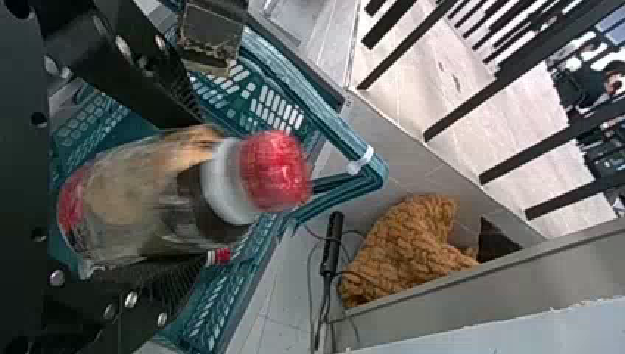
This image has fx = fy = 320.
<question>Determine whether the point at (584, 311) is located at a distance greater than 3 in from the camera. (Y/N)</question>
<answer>Y</answer>
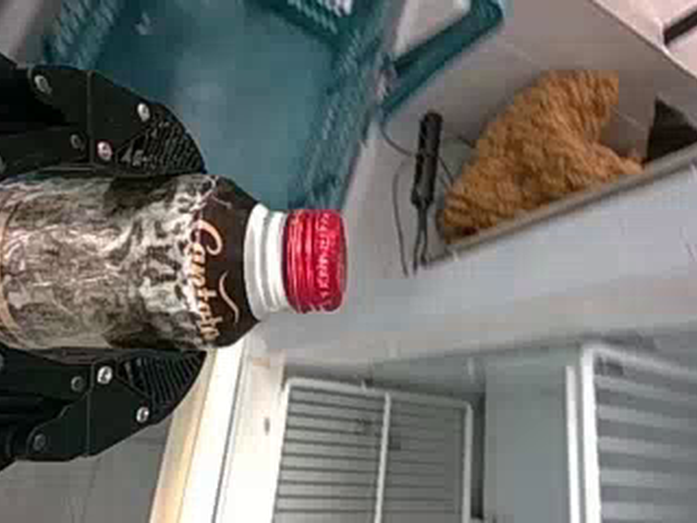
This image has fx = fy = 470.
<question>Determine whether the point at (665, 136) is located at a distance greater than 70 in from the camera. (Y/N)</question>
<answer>N</answer>
